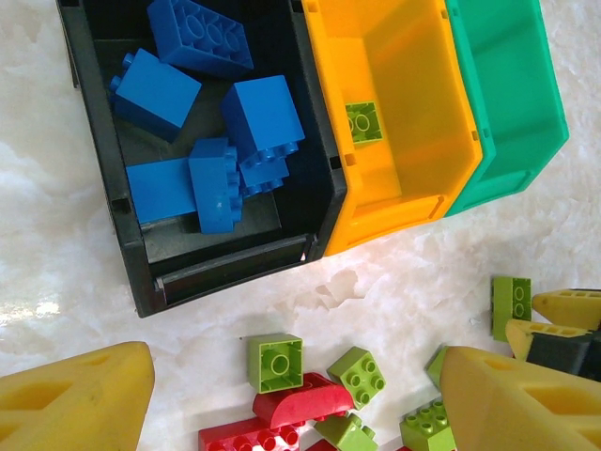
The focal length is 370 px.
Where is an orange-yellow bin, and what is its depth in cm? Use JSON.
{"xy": [385, 52], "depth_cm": 30.2}
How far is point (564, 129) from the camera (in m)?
0.31
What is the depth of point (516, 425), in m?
0.06
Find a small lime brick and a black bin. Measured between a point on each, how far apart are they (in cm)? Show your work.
Small lime brick: pixel (276, 352), depth ≈ 24.3 cm
Black bin: pixel (276, 35), depth ≈ 21.6 cm
Difference across the image ≈ 19.5 cm
Depth difference = 24.3 - 21.6 = 2.7 cm
Distance = sqrt(difference across the image^2 + depth difference^2) = sqrt(19.5^2 + 2.7^2) = 19.7 cm
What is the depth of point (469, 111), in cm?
25.7
